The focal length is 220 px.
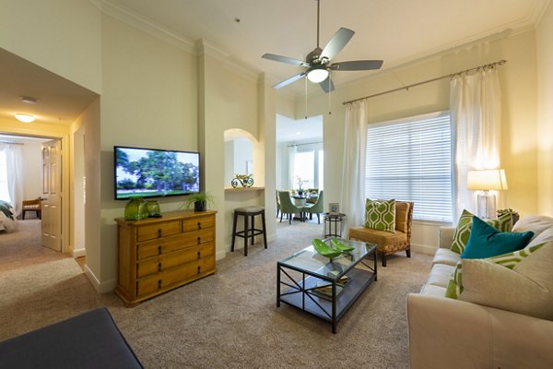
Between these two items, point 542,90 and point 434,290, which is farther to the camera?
point 542,90

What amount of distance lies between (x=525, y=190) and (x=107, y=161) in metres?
5.19

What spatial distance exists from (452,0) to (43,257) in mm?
6657

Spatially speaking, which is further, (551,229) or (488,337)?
(551,229)

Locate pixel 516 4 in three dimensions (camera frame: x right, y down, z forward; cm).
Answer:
(274, -206, 254)

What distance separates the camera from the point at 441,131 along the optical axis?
11.5 ft

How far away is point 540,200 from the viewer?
2.76m

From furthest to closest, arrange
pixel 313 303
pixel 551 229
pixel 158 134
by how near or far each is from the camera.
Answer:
pixel 158 134
pixel 313 303
pixel 551 229

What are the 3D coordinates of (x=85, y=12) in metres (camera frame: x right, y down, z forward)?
(-1.92, -1.73, 2.23)

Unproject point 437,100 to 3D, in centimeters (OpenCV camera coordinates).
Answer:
(254, -133, 352)

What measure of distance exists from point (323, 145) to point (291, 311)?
347 cm

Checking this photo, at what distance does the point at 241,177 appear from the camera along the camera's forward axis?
4.11 meters

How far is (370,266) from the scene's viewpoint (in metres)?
3.10

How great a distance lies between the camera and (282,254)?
3.70m

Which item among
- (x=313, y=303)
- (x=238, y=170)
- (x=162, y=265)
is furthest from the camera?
(x=238, y=170)

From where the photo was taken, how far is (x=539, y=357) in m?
0.91

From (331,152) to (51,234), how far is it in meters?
5.52

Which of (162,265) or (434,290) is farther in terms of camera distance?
(162,265)

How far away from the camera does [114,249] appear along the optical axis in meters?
2.56

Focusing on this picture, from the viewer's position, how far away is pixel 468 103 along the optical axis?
316 cm

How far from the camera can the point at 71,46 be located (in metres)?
2.08

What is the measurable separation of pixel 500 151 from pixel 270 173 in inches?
137

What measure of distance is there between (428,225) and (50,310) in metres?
4.94
